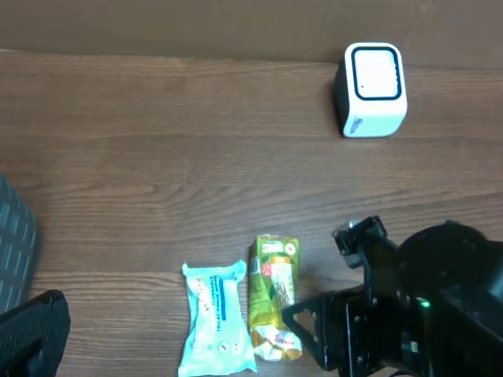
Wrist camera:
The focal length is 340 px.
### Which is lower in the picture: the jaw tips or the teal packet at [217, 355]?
The teal packet at [217, 355].

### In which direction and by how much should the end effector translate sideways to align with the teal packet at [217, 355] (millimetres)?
Left: 26 millimetres.

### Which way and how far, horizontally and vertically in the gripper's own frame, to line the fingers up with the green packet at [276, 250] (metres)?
Right: 0.040 metres; down: 0.168 metres.

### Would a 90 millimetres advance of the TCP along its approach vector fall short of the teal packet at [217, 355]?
Yes.

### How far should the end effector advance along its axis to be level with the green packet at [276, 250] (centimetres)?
25.6 centimetres.

